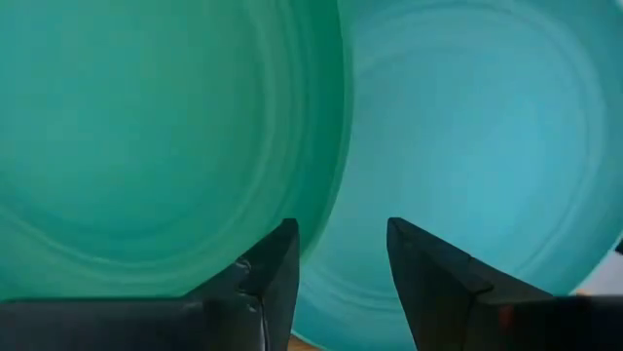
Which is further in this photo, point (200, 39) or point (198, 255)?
point (198, 255)

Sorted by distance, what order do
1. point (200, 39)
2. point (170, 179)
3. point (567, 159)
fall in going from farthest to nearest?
1. point (567, 159)
2. point (170, 179)
3. point (200, 39)

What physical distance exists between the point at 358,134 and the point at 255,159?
0.203 feet

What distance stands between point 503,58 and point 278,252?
0.180 meters

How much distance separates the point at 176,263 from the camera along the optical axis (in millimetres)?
191

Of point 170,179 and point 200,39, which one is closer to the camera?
point 200,39

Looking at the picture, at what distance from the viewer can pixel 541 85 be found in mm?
189

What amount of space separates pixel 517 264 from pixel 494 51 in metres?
0.153

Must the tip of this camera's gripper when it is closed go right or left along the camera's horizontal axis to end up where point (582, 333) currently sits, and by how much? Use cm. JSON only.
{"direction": "right", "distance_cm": 2.3}

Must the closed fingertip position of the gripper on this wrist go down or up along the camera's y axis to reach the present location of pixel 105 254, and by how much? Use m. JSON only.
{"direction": "down", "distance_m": 0.026}

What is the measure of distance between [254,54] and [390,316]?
0.198 metres

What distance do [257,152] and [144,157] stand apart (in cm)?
6.1

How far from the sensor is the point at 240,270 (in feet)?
0.220

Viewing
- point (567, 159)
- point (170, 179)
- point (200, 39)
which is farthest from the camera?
point (567, 159)

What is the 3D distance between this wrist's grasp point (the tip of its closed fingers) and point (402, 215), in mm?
114

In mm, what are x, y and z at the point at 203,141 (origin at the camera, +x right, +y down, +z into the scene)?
(-60, -20, 170)

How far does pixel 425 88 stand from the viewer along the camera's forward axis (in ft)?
0.597

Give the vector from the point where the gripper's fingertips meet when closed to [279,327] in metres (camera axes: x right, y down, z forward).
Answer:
(-0.019, 0.018, -0.032)

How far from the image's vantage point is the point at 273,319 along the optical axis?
0.234 ft

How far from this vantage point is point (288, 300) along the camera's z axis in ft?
0.290

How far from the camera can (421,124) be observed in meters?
0.190

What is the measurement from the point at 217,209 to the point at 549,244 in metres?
0.230

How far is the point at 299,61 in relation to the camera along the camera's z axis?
0.525 ft

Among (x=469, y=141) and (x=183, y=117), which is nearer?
(x=183, y=117)

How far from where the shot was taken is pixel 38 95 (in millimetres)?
153

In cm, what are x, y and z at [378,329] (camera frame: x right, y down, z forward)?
(4.6, 10.9, 22.8)

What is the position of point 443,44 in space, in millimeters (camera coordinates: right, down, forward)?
(71, -74, 173)
